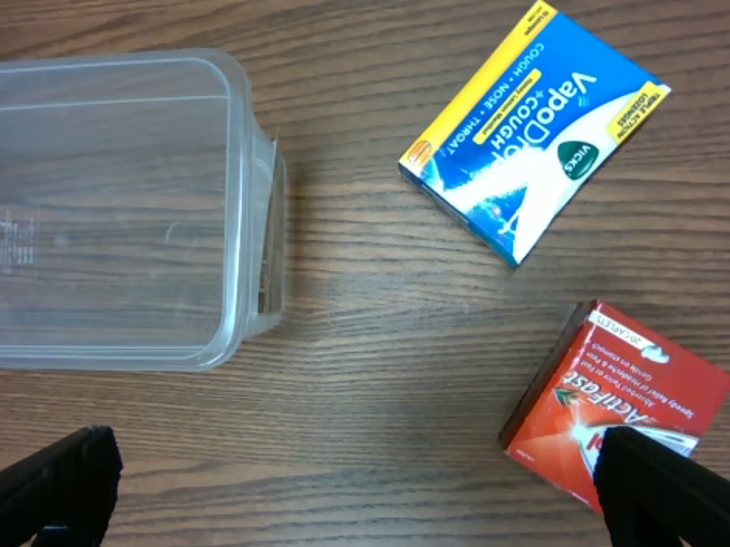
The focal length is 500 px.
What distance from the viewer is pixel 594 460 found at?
0.772 feet

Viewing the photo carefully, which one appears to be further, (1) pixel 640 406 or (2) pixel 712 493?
(1) pixel 640 406

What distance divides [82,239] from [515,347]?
0.893 ft

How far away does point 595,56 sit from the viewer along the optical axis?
0.252 m

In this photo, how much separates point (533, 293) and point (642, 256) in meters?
0.059

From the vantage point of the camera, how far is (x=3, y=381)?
0.316 meters

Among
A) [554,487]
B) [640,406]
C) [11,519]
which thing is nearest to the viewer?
[11,519]

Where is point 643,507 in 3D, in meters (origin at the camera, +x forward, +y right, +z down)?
(0.081, 0.044, 0.037)

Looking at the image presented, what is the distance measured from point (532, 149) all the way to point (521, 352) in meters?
0.107

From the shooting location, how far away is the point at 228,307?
198mm

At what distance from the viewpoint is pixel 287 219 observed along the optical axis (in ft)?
0.977

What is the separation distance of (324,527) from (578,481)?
0.457 feet

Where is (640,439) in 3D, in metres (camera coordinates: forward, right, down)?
(0.085, 0.046, 0.028)

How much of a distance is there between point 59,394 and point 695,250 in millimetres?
379

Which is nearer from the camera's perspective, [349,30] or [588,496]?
[588,496]

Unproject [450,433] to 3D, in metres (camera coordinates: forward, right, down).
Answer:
(0.278, 0.047, 0.088)

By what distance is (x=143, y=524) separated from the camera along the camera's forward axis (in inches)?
11.72

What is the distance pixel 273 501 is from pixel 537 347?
0.172 meters

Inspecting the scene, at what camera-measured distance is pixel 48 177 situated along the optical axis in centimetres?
32.1

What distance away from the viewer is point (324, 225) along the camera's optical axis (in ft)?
0.967

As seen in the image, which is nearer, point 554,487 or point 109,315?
point 554,487

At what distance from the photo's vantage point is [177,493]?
29.6 cm

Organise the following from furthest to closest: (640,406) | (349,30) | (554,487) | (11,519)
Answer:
1. (349,30)
2. (554,487)
3. (640,406)
4. (11,519)
